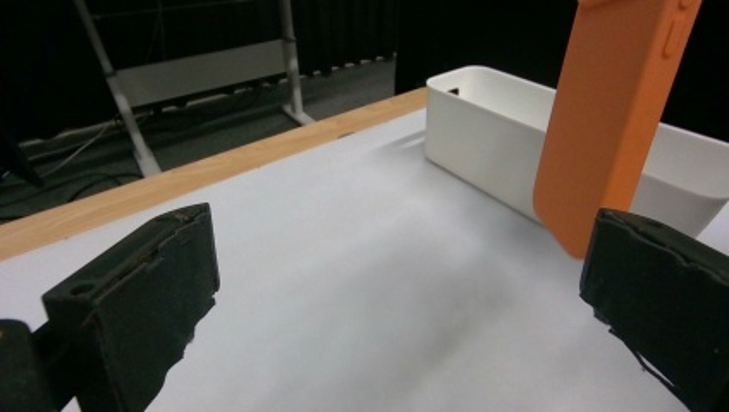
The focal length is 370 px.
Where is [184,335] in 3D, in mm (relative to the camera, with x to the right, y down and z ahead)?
(-37, 26, 75)

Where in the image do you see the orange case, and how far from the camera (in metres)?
(612, 112), 0.141 metres

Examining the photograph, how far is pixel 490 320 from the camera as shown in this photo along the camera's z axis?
280 millimetres

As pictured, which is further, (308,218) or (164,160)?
(164,160)

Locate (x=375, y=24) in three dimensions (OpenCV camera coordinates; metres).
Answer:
(0.073, -1.219, 2.492)

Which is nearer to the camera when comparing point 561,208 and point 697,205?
point 561,208

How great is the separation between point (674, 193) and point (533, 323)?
0.132 metres

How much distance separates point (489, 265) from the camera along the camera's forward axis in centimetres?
32.4

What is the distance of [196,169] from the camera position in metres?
0.477

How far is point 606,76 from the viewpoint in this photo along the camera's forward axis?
148mm

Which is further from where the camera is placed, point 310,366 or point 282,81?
point 282,81

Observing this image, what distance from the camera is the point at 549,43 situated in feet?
3.244

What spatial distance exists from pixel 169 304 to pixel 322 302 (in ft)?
0.751

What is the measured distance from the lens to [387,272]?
318 millimetres

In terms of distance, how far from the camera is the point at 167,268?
0.070m

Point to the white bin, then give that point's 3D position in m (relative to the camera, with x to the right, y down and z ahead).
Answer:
[482, 129], at (0.115, -0.076, 0.365)

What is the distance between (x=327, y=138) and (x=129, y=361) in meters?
0.499

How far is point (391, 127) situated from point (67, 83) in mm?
1861

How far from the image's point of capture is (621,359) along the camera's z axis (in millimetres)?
255
